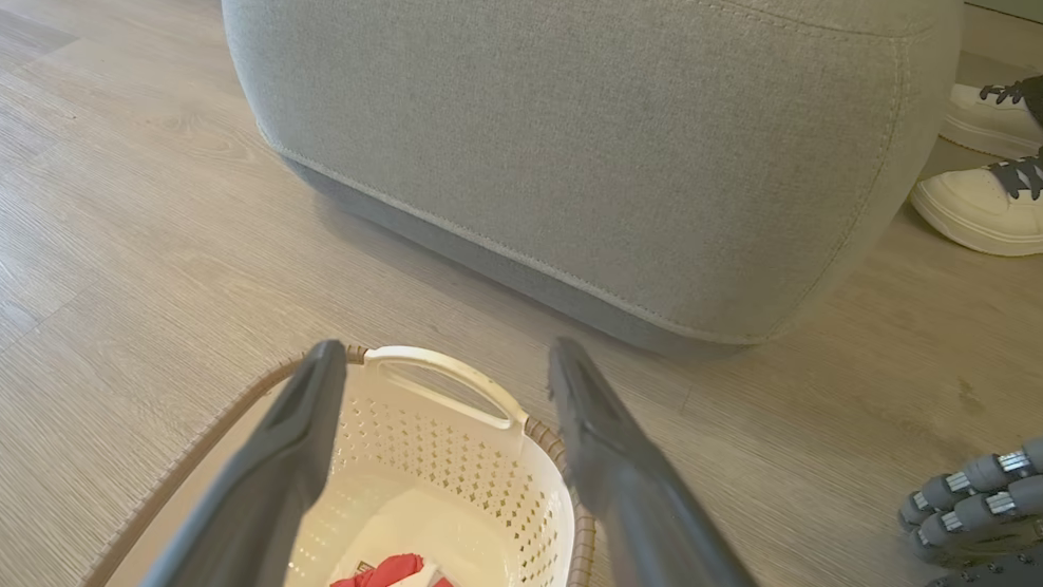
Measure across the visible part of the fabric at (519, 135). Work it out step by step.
True size ≈ 53.6 cm
Opposite edges: (266, 135), (934, 135)
Size in the image = 934 − 266 = 668 px
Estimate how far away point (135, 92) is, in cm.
83.0
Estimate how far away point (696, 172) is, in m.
0.311
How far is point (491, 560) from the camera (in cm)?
39.1
